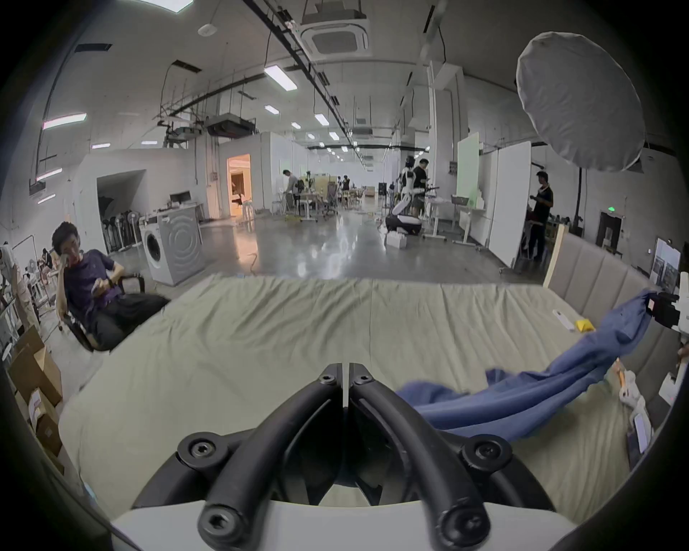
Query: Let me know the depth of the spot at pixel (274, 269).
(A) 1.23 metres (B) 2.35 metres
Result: (B)
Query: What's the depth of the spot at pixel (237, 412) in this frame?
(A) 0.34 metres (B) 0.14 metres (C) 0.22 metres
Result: (A)
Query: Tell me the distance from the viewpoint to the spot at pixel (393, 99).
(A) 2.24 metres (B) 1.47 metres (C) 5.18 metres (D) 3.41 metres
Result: (C)
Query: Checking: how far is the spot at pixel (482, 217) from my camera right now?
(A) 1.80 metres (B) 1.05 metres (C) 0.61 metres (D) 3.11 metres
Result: (D)
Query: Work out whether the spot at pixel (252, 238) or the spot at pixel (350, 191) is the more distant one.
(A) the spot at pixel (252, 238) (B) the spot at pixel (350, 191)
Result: (B)
